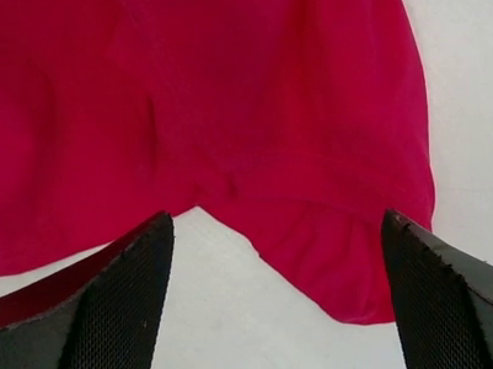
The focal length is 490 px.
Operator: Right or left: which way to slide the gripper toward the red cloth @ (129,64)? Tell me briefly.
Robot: To center on the red cloth @ (129,64), the arm must translate left.
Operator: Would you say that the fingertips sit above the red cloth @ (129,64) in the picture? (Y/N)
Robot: N.
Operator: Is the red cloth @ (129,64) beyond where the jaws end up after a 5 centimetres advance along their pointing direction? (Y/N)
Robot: Y
